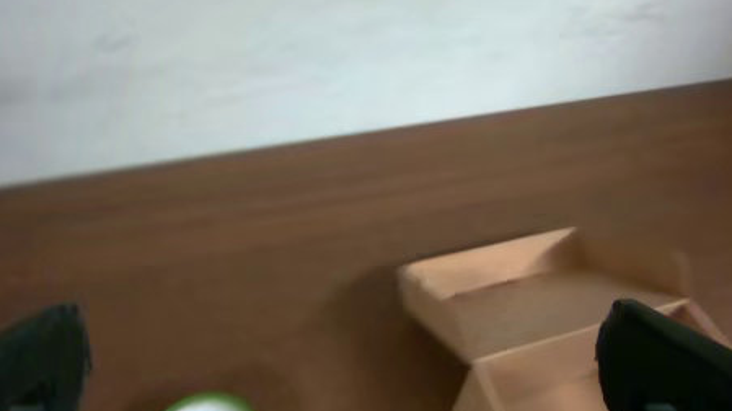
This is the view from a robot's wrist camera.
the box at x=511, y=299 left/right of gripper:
right
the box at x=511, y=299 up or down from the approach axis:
down
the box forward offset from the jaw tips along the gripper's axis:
0.30 m
